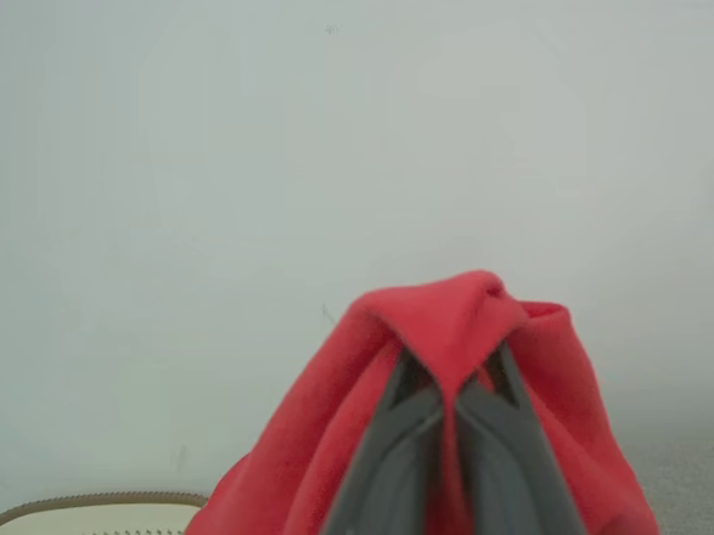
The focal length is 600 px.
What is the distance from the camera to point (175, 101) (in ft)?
1.38

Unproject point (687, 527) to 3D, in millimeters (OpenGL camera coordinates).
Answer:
(180, -143, -304)

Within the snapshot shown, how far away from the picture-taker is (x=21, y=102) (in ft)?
1.45

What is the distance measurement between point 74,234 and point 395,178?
24.7cm

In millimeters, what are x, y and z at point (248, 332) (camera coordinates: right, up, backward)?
(-83, -51, -478)

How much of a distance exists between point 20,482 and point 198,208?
1.110 feet

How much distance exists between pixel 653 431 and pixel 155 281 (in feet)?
1.34

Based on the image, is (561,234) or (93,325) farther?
(93,325)

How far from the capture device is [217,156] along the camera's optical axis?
42.8 cm

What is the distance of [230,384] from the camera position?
1.641 ft

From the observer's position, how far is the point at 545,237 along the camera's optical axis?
0.41 meters

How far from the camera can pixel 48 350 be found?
520mm

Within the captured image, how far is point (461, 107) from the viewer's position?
38.4cm

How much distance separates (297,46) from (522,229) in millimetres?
193

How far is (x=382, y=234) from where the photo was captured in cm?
42.7

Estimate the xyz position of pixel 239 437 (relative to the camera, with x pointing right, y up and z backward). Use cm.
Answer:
(-9.8, -14.3, -52.0)

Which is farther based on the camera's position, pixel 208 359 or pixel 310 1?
pixel 208 359

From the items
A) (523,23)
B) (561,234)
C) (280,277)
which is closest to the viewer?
(523,23)

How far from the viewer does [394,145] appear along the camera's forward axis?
1.318ft

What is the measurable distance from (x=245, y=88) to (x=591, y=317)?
0.29m

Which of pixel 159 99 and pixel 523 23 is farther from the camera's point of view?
pixel 159 99

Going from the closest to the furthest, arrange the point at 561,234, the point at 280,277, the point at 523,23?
the point at 523,23 < the point at 561,234 < the point at 280,277

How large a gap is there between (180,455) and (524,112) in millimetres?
404
